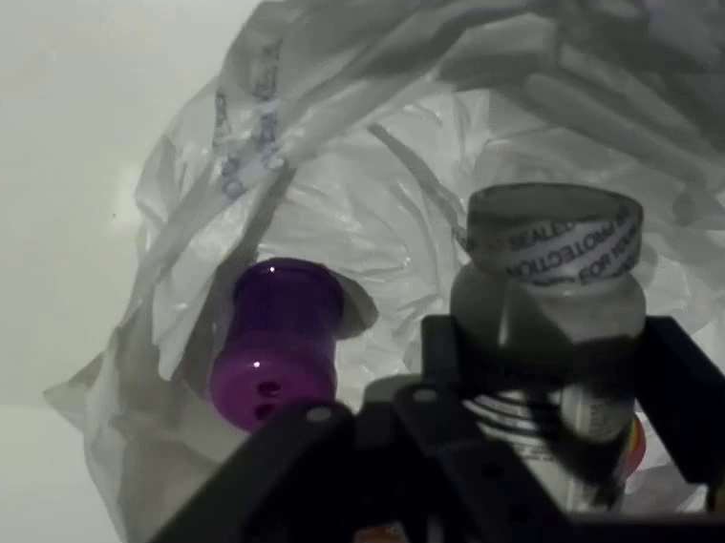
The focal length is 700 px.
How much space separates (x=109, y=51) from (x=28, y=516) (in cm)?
30.0

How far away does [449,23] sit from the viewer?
154mm

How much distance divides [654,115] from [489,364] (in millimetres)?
96

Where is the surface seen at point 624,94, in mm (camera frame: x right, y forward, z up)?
(73, 189, 49)

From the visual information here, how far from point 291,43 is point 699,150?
12.1 cm

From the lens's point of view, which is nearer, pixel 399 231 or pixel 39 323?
pixel 399 231

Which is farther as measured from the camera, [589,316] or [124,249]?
[124,249]

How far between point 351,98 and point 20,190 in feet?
0.593

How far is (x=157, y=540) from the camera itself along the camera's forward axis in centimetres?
9.3

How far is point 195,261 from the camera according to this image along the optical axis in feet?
0.648

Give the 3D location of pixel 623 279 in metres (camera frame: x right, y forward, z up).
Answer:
(0.055, 0.143, -0.002)

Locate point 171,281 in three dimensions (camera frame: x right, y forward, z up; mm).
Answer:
(-53, 202, -3)

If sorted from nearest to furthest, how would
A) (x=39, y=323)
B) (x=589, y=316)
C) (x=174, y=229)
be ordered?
(x=589, y=316) < (x=174, y=229) < (x=39, y=323)

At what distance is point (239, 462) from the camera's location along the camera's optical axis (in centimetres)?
10.7

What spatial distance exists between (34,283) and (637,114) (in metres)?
0.250

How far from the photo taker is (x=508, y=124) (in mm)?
234

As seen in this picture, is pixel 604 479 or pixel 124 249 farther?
pixel 124 249

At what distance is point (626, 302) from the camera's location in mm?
143

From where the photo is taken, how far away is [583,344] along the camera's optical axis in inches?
5.60

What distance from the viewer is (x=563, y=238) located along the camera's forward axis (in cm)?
13.8

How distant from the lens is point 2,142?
0.267 m

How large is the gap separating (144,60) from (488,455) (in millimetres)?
196

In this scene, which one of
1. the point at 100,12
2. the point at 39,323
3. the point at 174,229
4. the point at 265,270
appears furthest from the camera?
the point at 39,323
